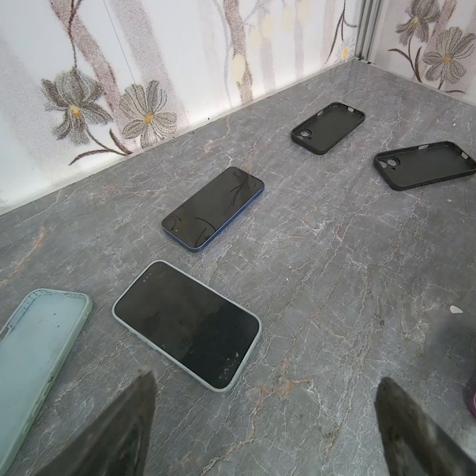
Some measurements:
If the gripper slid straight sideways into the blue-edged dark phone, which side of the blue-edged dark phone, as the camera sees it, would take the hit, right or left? right
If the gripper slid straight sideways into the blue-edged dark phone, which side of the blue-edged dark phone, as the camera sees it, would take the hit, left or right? right
